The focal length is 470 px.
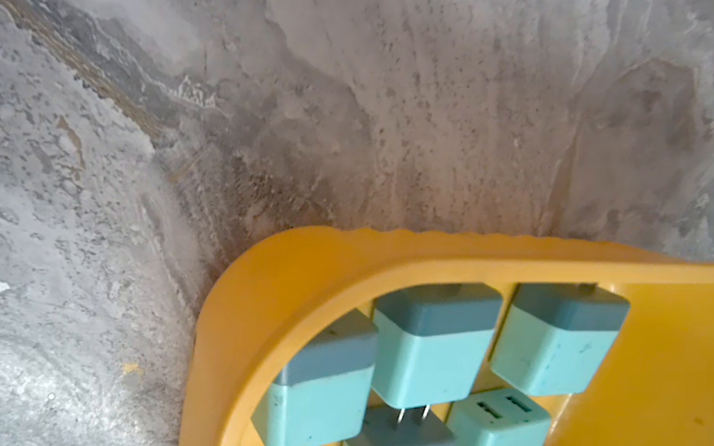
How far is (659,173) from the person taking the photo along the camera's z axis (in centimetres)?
26.9

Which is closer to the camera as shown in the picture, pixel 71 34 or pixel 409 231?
pixel 71 34

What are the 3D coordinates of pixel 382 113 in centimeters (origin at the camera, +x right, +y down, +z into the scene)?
(0.6, -3.3, 17.8)

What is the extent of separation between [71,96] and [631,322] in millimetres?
263

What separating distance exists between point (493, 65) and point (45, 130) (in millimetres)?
152

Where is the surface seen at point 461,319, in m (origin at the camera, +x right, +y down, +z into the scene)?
(0.035, 0.034, 0.185)

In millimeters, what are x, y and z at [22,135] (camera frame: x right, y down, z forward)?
(-90, -24, 116)

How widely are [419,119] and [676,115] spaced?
0.433ft

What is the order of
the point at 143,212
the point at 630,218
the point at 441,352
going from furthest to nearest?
the point at 630,218 > the point at 441,352 > the point at 143,212

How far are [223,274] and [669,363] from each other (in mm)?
213

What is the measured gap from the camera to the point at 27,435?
0.444 feet

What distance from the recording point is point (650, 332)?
262 millimetres

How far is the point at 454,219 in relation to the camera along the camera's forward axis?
21.1 cm

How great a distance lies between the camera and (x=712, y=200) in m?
0.299

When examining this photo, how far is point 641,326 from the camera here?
10.42 inches

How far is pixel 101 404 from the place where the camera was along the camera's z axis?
0.486ft

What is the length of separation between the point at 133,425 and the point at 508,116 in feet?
0.588

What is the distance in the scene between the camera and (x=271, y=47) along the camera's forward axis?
0.491ft

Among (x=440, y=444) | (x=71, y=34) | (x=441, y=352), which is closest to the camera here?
(x=71, y=34)

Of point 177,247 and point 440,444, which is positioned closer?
point 177,247

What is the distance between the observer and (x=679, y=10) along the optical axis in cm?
23.8

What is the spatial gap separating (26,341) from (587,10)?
22.4 cm

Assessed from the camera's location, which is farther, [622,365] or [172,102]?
[622,365]
